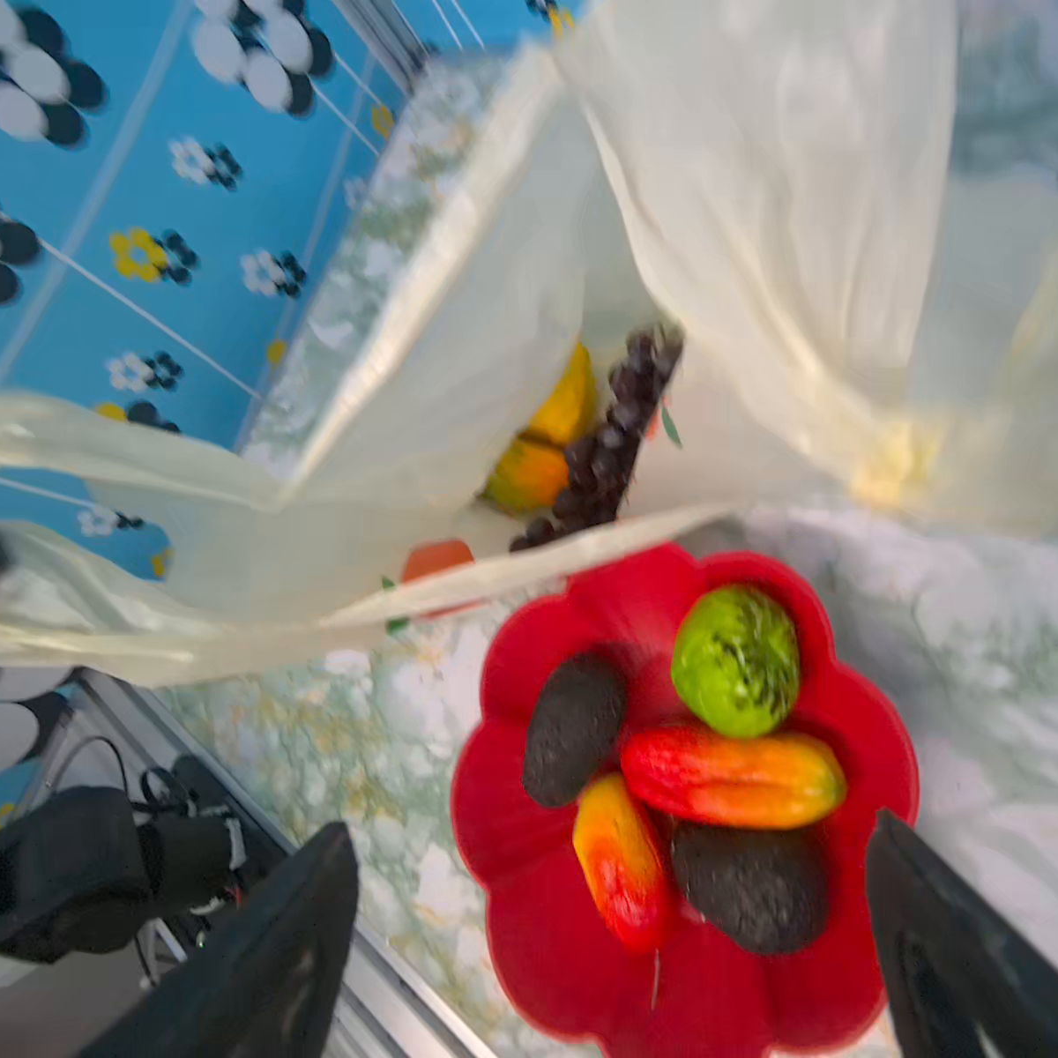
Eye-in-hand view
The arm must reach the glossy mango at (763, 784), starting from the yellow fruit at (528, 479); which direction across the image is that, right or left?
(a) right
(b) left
a
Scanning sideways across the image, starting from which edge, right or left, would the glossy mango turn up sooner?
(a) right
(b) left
a
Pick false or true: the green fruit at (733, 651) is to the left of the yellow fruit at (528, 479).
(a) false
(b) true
a
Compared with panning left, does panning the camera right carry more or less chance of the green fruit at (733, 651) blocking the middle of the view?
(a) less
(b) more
b
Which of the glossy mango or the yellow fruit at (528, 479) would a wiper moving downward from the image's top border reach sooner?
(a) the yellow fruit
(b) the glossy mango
a
